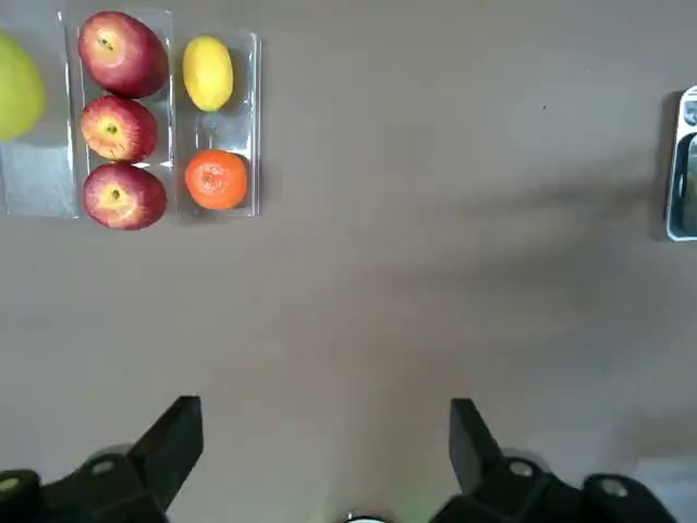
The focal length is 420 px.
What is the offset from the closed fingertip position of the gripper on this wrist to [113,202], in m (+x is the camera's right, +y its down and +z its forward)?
(-0.246, -0.121, 0.295)

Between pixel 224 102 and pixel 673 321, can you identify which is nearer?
pixel 224 102

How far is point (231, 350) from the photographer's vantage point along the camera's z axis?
64.6 cm

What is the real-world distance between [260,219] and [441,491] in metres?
0.532

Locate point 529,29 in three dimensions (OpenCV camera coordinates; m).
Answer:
(0.234, -0.310, 0.546)

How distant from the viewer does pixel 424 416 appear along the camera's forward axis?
66.9 centimetres

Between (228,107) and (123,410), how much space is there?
49.6cm

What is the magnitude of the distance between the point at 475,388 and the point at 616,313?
24.0 centimetres

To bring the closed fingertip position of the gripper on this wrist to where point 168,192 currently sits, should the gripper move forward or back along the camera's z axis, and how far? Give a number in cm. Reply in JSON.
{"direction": "forward", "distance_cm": 37.1}

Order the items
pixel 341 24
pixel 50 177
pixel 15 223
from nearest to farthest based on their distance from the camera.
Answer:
pixel 50 177 < pixel 341 24 < pixel 15 223

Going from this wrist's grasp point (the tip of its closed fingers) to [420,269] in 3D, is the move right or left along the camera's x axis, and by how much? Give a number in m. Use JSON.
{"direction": "right", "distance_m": 0.111}

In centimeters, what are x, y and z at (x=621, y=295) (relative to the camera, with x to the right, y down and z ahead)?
(40.4, 4.2, 62.5)

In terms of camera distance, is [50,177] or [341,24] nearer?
[50,177]

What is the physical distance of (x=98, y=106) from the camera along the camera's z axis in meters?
0.437

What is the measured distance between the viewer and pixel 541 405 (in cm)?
66.4

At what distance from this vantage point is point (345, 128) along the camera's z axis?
574mm

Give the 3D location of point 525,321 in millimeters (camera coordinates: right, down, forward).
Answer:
(264, 82, 634)

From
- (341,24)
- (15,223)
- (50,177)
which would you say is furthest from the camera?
(15,223)

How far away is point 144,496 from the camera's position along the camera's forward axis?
8.0 cm

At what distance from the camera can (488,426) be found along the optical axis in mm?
672

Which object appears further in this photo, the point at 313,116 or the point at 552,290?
the point at 552,290

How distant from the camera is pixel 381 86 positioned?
0.562 meters

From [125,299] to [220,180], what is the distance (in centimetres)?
25.9

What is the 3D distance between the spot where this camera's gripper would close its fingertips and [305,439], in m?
0.573

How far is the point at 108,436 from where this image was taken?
679 mm

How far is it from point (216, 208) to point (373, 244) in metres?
0.220

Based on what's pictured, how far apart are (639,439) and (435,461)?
0.332m
